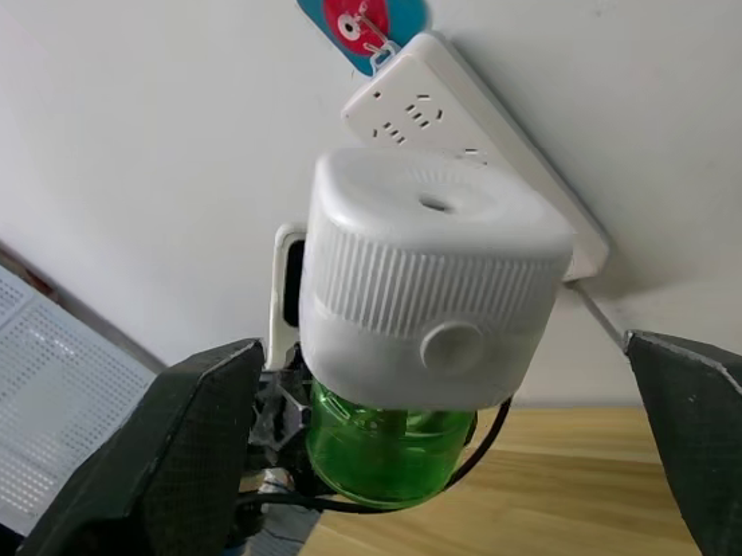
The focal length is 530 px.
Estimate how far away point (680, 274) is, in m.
0.364
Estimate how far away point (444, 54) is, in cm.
29.1
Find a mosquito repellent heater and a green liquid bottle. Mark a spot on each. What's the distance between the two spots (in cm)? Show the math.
Mosquito repellent heater: pixel (435, 263), depth ≈ 7.4 cm
Green liquid bottle: pixel (364, 469), depth ≈ 10.7 cm
Difference across the image ≈ 4.2 cm
Depth difference = 10.7 − 7.4 = 3.3 cm
Straight-line distance = √(difference across the image² + depth difference²) = √(4.2² + 3.3²) = 5.3 cm
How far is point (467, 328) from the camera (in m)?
0.080
